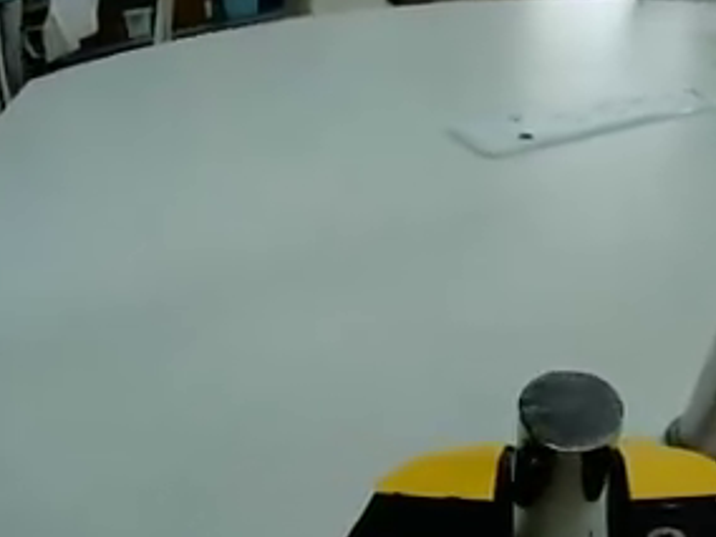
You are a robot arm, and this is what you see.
Question: In this photo, does the spot at pixel (x=432, y=364) lie less than 14 centimeters from the point the shot was taken from?
Options: Yes | No
Answer: No

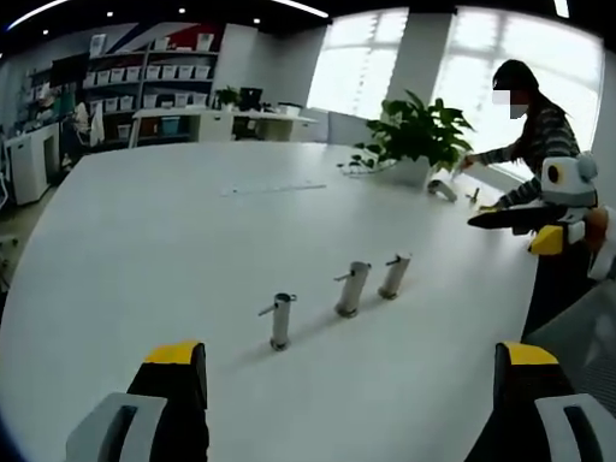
Question: In this photo, does the spot at pixel (x=348, y=349) lie less than 10 centimeters from the point the shot was taken from?
Options: Yes | No
Answer: No

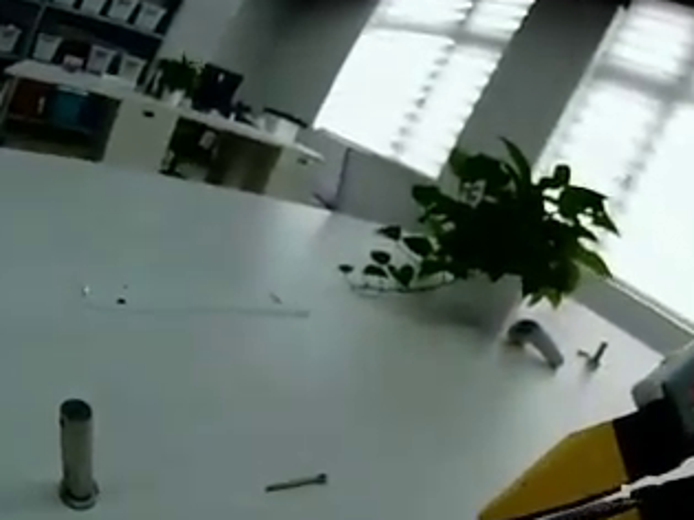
Question: In this photo, does the spot at pixel (x=646, y=164) lie less than 100 centimeters from the point the shot was taken from?
Options: No | Yes
Answer: No

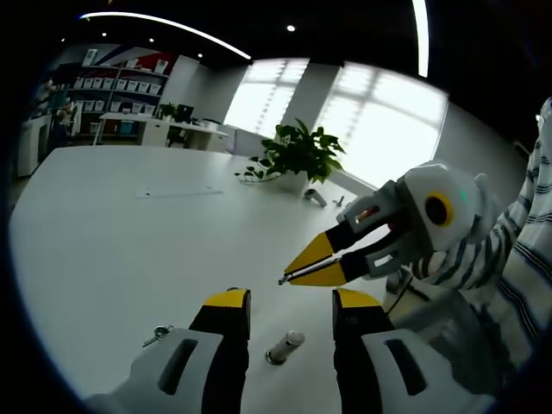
Question: In this photo, does the spot at pixel (x=388, y=218) lie less than 11 centimeters from the point the shot was taken from?
Options: Yes | No
Answer: No

